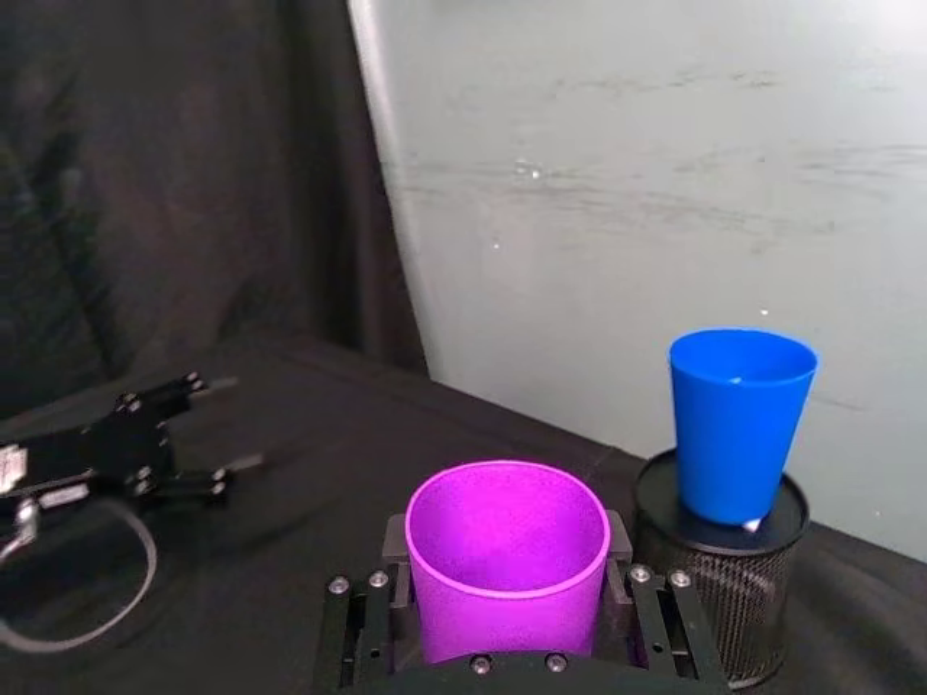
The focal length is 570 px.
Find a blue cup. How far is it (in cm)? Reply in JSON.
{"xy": [761, 397], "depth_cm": 23.4}
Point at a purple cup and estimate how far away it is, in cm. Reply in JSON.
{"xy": [507, 536], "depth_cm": 16.9}
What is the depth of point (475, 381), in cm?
106.0
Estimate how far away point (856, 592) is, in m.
0.34
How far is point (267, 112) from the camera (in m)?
0.79
